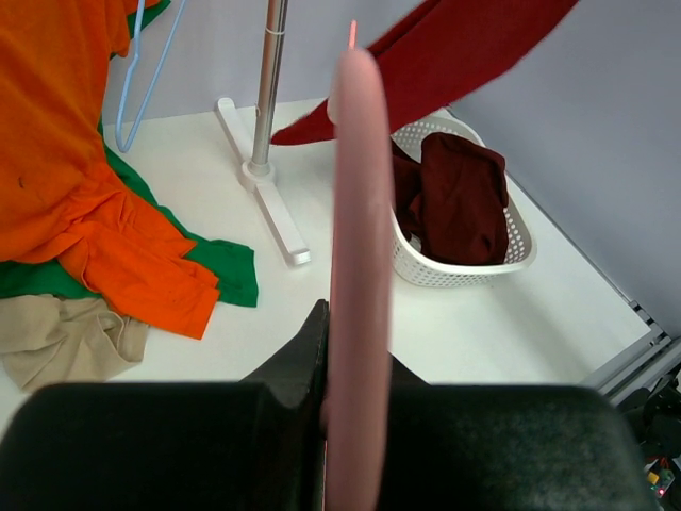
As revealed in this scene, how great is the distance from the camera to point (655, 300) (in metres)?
0.778

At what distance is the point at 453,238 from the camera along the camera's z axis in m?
0.620

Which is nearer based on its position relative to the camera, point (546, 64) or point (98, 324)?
point (98, 324)

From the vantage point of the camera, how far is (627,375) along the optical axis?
65.2 cm

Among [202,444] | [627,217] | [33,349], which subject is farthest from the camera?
[627,217]

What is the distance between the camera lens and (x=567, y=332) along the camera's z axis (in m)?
0.668

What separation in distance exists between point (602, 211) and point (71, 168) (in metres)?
0.905

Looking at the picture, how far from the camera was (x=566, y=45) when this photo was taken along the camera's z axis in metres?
0.781

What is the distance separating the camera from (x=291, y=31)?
708 mm

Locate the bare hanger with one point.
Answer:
(356, 192)

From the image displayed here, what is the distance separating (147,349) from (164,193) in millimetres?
250

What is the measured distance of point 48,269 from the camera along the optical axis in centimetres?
48.2

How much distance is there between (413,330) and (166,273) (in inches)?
13.46

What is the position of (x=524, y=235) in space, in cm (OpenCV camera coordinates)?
(28.8, -3.7, 65.3)

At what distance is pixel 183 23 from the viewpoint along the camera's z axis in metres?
0.611

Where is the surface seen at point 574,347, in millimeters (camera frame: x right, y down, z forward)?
(367, 140, 652)

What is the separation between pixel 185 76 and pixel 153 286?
377 millimetres

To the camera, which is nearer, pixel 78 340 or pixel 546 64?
pixel 78 340
